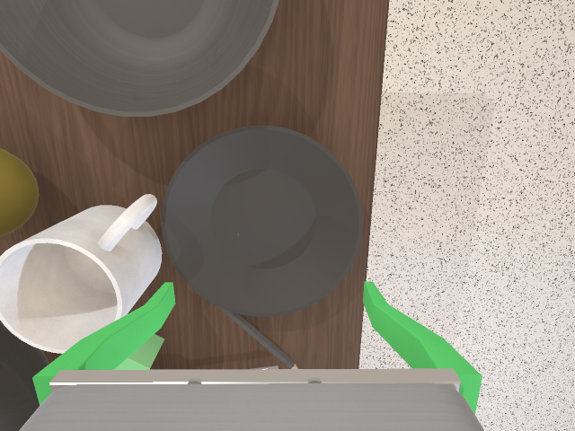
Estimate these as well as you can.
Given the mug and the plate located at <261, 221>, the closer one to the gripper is the plate.
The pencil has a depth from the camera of 12.2 in.
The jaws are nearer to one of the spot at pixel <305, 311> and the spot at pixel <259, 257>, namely the spot at pixel <259, 257>.
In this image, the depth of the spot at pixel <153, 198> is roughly 9.4 in.
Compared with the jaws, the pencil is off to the left.
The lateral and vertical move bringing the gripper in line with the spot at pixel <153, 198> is 3.3 in left and 1.0 in up.
